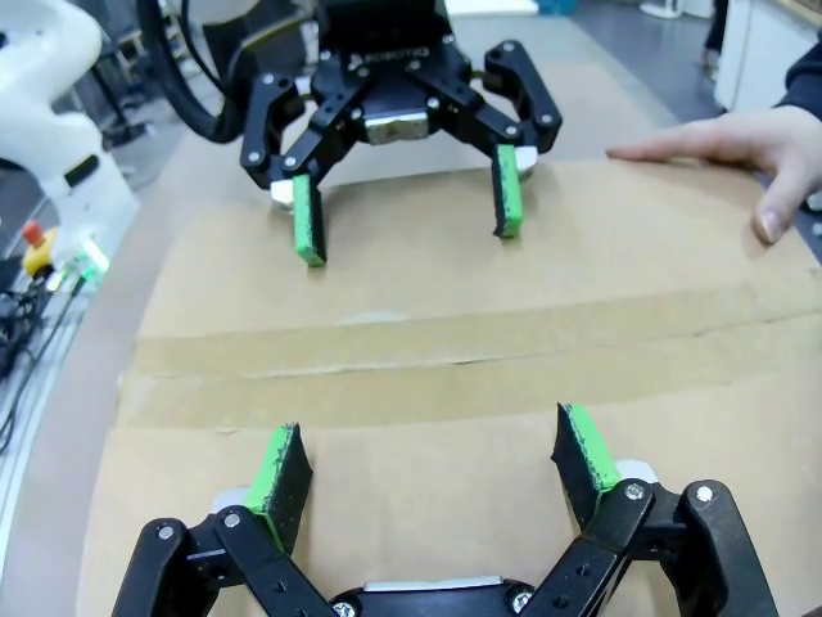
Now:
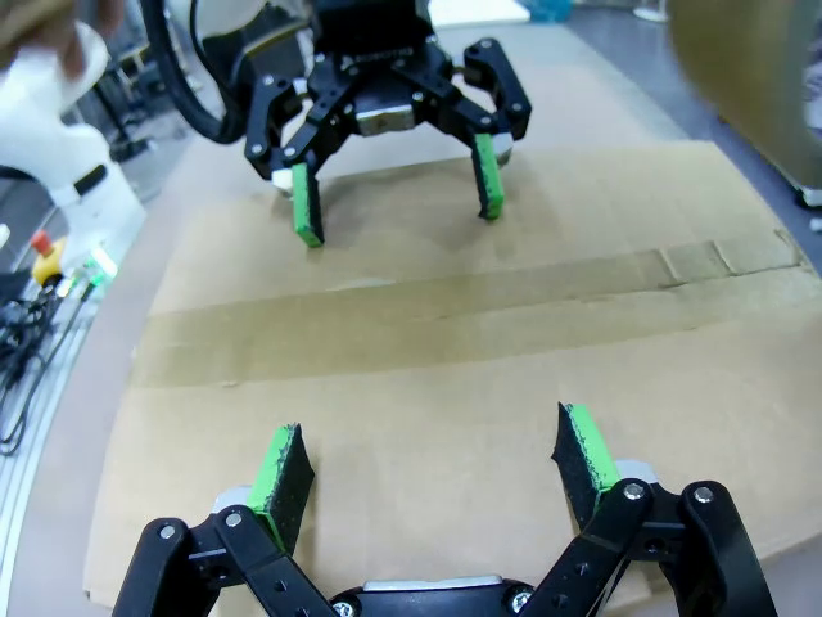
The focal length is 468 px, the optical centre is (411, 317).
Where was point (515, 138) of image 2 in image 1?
[541, 151]
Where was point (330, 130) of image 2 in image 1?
[335, 137]
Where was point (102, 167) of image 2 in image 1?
[93, 158]
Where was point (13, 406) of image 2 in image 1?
[2, 404]
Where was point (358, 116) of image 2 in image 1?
[367, 123]
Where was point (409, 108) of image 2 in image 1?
[423, 116]
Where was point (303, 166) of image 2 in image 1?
[305, 178]
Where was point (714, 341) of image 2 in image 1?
[750, 391]
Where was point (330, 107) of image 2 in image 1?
[336, 112]
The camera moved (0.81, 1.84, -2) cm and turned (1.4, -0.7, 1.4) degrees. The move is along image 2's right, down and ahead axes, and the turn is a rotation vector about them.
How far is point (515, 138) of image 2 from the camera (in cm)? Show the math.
In image 1: (541, 151)
Lens distortion: too large to triangulate
Depth by eye ≈ 22.7 cm
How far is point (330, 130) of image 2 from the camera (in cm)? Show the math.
In image 1: (335, 137)
Lens distortion: too large to triangulate
Depth by eye ≈ 23.0 cm
